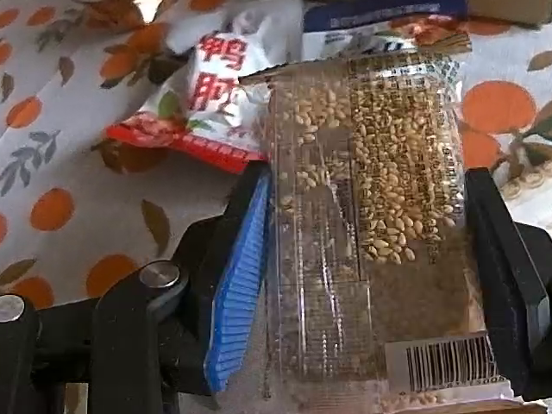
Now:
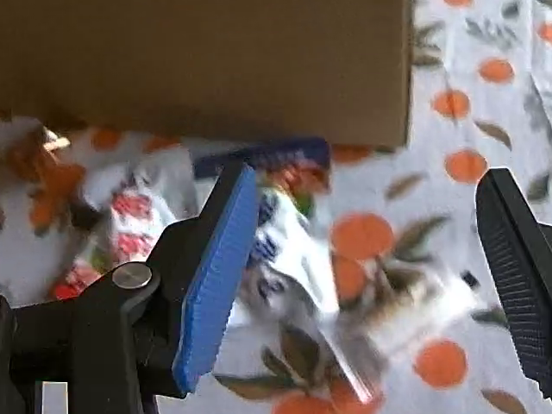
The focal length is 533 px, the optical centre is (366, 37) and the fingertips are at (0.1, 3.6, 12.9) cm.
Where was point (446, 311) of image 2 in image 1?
out of view
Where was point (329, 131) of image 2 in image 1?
out of view
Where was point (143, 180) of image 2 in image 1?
[241, 27]
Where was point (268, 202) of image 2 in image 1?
[391, 50]
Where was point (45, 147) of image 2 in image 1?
[135, 1]
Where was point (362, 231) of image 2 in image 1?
[502, 99]
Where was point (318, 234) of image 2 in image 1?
[449, 95]
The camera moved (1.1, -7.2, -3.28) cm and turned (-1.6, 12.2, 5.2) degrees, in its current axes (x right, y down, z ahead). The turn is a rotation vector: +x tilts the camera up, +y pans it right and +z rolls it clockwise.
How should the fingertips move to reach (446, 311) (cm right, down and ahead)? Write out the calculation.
Same point in image 1: out of view, so can't triangulate
Depth by eye ≈ 19.6 cm
Right of the camera ≈ 3.3 cm
Down from the camera ≈ 11.2 cm
Offset = (right, down, depth) − fingertips = (3.3, 11.2, 19.6) − (0.1, 3.6, 12.9) = (3.2, 7.6, 6.7) cm
Between the fingers? no
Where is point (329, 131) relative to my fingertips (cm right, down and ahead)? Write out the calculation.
Same point in image 1: out of view, so can't triangulate
Depth by eye ≈ 25.1 cm
Right of the camera = (x − centre x) × depth / focal length = (329 − 366) × 25.1 / 533 = -1.7 cm
Down from the camera = (y − centre y) × depth / focal length = (131 − 37) × 25.1 / 533 = 4.4 cm
Offset = (right, down, depth) − fingertips = (-1.7, 4.4, 25.1) − (0.1, 3.6, 12.9) = (-1.8, 0.8, 12.2) cm
Between the fingers? no
